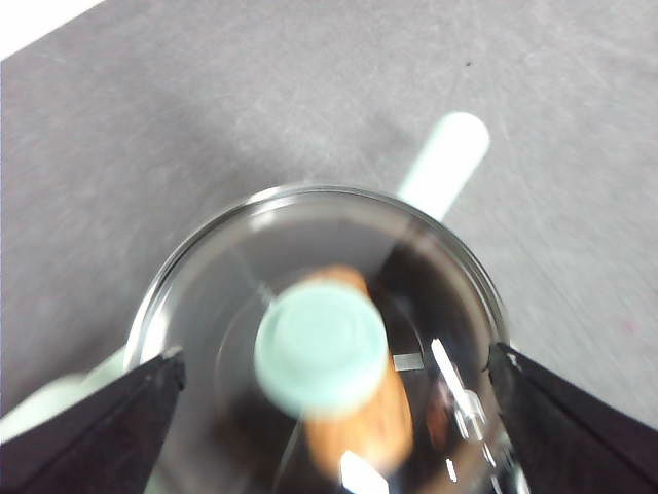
Work out how far the spot at (x=39, y=248) is from the camera's viewpoint. I need it in inches. Use a full sentence.
Answer: The spot at (x=39, y=248) has a depth from the camera of 14.1 inches.
Which one is closer up, the spot at (x=524, y=190) or the spot at (x=293, y=334)? Use a full sentence.
Answer: Of the spot at (x=524, y=190) and the spot at (x=293, y=334), the camera is closer to the spot at (x=293, y=334).
Is the spot at (x=198, y=271) or the spot at (x=316, y=321) the nearer one? Use a full sentence.
Answer: In this photo, of the spot at (x=198, y=271) and the spot at (x=316, y=321), the one closer to the camera is the spot at (x=316, y=321).
distance the spot at (x=316, y=321) and the spot at (x=524, y=190)
I need it in inches. Use a full sentence.
Answer: The spot at (x=316, y=321) and the spot at (x=524, y=190) are 11.3 inches apart.
distance from the spot at (x=198, y=271) to the spot at (x=293, y=334), in inches? Use a full sentence.
Answer: Measured point to point, the spot at (x=198, y=271) and the spot at (x=293, y=334) are 2.8 inches apart.
